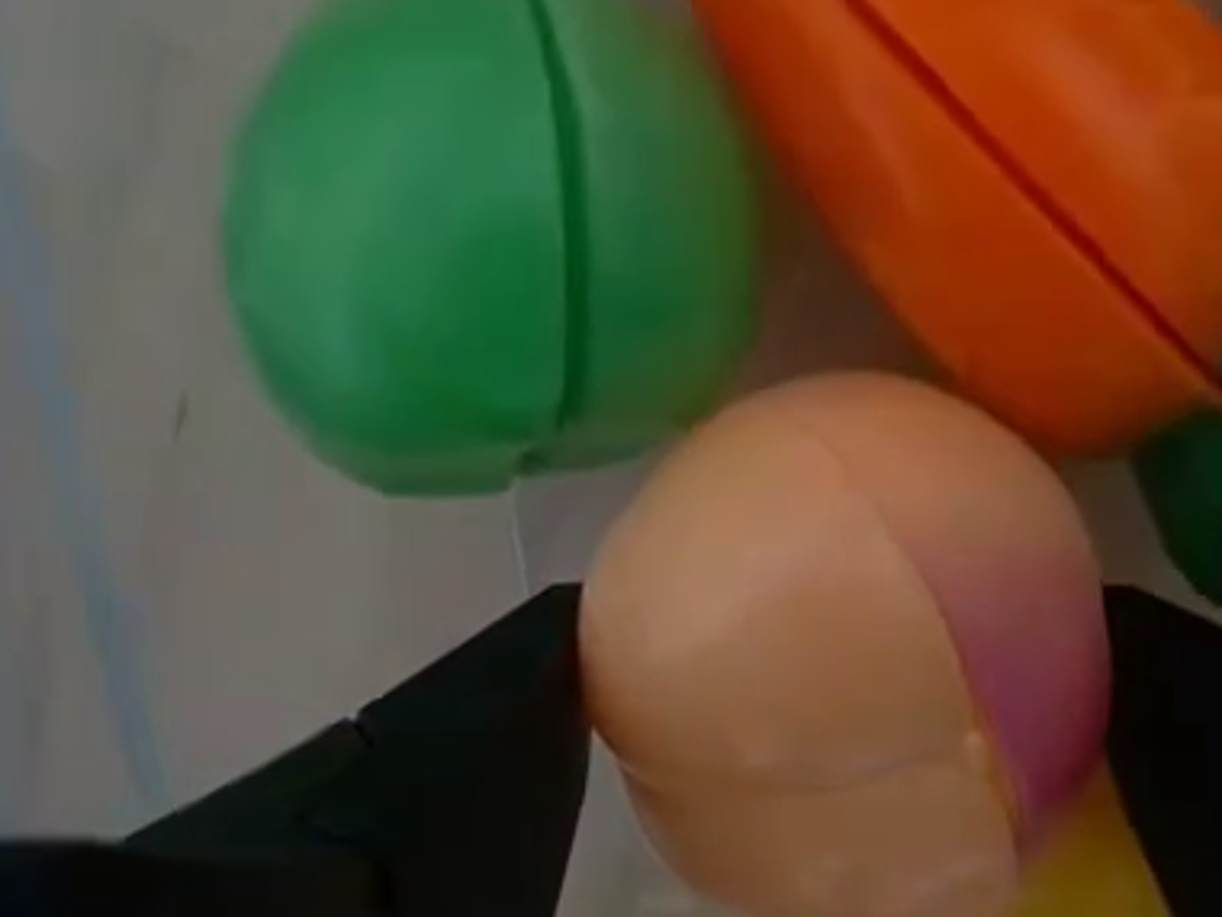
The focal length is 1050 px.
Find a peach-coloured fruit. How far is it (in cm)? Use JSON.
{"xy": [824, 648], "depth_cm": 8.0}
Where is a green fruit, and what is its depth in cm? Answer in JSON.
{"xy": [490, 233], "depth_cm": 7.6}
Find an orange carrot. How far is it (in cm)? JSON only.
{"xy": [1033, 168], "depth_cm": 7.1}
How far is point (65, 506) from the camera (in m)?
0.137
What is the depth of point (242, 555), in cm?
13.5
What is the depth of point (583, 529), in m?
0.129
